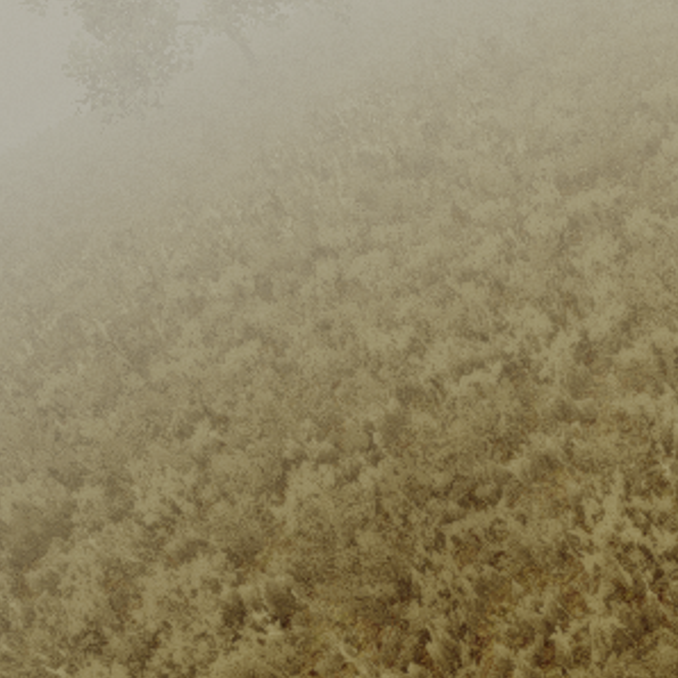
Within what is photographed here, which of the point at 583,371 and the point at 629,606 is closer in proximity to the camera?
the point at 629,606

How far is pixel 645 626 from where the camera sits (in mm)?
4133

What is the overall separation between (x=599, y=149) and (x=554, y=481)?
15.6ft

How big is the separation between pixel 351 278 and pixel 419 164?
10.8ft

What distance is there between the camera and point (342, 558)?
18.0 feet

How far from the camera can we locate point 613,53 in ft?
35.5

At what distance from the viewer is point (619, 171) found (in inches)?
325

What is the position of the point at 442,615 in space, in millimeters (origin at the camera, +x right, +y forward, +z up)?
(677, 4557, -1743)

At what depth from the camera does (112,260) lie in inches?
524

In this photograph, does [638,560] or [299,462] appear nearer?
[638,560]

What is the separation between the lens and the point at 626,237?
22.9 ft

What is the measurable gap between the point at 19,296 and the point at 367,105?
7.28 m

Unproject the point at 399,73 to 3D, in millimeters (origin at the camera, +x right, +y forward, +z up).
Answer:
(1409, 15892, 5808)

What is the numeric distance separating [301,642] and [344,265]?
18.0 feet

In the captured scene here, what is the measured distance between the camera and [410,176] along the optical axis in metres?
11.2

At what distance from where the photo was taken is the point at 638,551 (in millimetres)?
4166

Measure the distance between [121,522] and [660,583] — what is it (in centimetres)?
555

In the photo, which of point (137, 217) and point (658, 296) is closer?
point (658, 296)

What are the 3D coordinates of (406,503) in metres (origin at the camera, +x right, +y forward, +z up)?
(0.54, 5.54, -1.25)

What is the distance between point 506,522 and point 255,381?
3.82m

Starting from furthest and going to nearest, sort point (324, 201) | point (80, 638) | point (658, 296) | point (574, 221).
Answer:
point (324, 201) → point (574, 221) → point (80, 638) → point (658, 296)

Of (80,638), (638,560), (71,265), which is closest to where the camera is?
(638,560)

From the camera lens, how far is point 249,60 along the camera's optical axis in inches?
976
